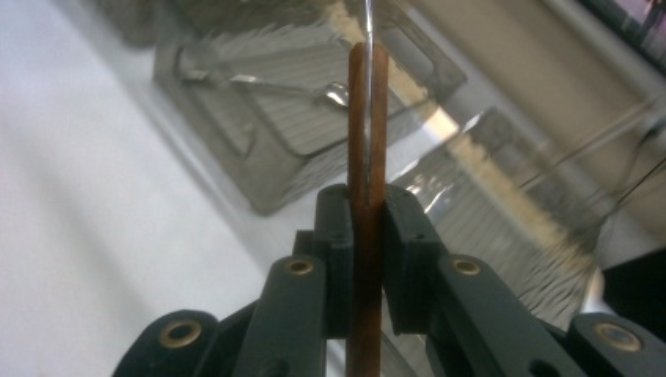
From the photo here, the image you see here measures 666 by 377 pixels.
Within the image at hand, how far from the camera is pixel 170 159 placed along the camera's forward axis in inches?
9.50

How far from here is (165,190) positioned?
22.8 centimetres

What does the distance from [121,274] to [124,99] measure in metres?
0.13

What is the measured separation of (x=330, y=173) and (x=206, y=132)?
9.8cm

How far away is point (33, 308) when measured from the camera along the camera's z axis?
16.6 cm

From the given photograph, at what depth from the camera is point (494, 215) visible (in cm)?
38.4

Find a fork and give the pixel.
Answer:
[366,118]

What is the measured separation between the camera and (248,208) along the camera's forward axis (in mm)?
249

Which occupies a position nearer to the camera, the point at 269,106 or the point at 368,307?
the point at 368,307

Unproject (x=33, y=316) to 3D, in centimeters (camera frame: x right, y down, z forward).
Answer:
(-14.5, 6.2, 16.4)

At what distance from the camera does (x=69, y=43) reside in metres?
0.25

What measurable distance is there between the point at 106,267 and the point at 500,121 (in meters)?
0.37

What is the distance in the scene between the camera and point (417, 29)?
376 mm

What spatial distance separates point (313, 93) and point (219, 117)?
138mm

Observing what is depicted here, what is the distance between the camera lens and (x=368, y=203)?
0.08 metres

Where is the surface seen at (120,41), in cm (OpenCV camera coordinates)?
(-17.3, -12.0, 27.6)

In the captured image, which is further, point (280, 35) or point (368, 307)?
point (280, 35)

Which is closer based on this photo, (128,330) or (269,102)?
(128,330)
